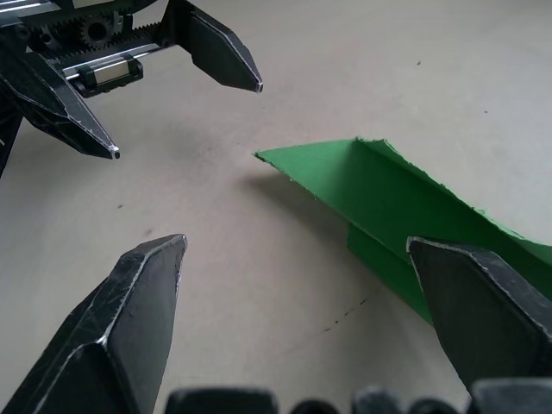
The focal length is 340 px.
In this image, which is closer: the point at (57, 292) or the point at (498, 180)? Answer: The point at (498, 180)
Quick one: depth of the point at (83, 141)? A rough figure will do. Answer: Around 12 centimetres
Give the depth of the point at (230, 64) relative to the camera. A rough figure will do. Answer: Around 17 centimetres
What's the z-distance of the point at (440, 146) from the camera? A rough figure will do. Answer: Around 16 centimetres
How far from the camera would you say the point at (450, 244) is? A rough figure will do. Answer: Around 8 centimetres
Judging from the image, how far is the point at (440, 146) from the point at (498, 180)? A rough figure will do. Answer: Around 3 centimetres
